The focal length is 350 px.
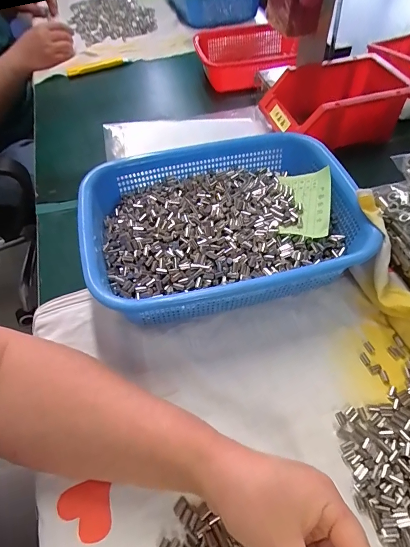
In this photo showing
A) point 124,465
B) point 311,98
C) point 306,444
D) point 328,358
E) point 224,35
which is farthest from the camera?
point 224,35

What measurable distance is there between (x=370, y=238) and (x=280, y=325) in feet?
0.393

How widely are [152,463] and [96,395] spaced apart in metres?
0.063

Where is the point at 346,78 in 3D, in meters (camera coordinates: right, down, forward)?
(0.219, -0.301, 0.551)

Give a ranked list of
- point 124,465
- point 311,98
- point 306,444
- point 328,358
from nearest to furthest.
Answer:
point 124,465 < point 306,444 < point 328,358 < point 311,98

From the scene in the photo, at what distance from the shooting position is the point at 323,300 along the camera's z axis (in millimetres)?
371

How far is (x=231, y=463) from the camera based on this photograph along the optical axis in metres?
0.234

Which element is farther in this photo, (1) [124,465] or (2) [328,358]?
(2) [328,358]

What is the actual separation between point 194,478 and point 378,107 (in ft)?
1.640

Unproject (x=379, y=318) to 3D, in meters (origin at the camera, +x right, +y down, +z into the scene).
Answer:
(0.177, 0.046, 0.357)

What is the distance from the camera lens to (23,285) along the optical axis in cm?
129.4

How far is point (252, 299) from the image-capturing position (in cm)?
35.0

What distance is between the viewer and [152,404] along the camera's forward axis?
263 mm

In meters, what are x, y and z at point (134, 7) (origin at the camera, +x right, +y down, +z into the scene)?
(-0.166, -0.628, 0.844)

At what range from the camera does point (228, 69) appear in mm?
619

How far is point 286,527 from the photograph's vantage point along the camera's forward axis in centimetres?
20.7

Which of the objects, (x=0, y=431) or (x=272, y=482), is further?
(x=0, y=431)

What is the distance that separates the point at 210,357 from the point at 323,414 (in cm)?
11.2

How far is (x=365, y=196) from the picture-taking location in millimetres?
340

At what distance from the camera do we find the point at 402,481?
0.268 meters

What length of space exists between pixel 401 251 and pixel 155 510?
0.310 m

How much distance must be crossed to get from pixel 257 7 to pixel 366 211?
2.344ft
